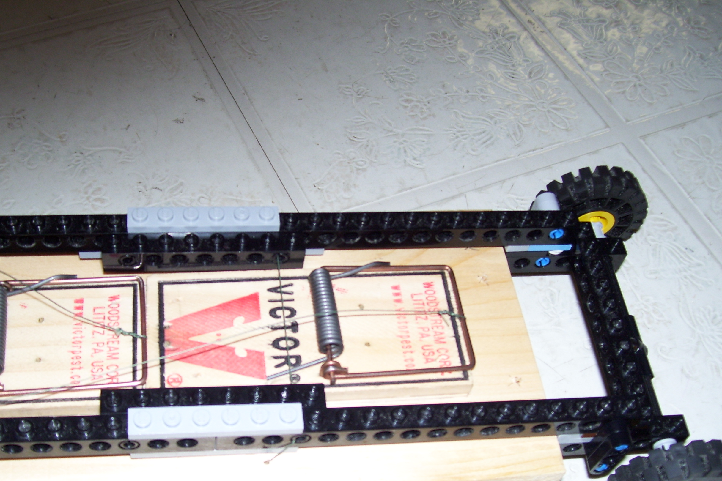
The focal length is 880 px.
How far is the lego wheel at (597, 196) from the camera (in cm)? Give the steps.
Endpoints: (550, 182), (636, 231)
Physical span ~ 3.7 cm
Apparent span = sqrt((636 - 550)**2 + (231 - 182)**2) = 99 px
Distance = focal length * physical span / apparent span = 880 * 3.7 / 99 = 32.9 cm
